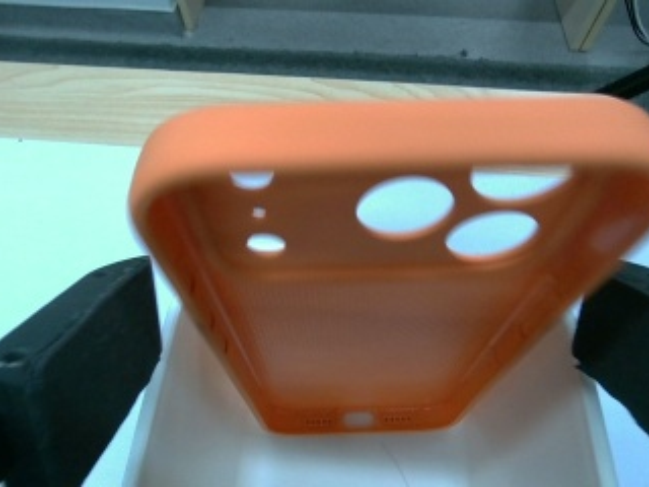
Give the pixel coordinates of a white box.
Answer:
(201, 447)

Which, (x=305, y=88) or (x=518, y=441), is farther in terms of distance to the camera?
(x=305, y=88)

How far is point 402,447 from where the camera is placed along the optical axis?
170 millimetres

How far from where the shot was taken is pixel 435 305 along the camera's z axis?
99 mm

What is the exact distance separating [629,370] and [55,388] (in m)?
0.093

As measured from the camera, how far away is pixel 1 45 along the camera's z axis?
138.0cm

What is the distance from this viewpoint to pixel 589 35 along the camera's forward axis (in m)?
1.256

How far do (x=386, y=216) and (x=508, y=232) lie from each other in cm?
6.2

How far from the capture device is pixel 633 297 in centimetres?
7.5

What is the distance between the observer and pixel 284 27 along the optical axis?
139.8cm

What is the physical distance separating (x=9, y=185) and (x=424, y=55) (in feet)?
4.183

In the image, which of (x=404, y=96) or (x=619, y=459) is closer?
(x=619, y=459)

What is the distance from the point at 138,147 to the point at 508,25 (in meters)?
1.426

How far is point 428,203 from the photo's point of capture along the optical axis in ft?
0.779

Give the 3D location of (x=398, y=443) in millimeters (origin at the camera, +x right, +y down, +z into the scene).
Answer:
(29, 78, 171)

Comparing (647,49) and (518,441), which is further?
(647,49)

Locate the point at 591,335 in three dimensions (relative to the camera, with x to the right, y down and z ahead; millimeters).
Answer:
(52, 18, 85)

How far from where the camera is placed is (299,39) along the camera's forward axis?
1.366m

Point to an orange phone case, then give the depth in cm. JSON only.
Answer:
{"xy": [374, 335], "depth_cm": 11.1}
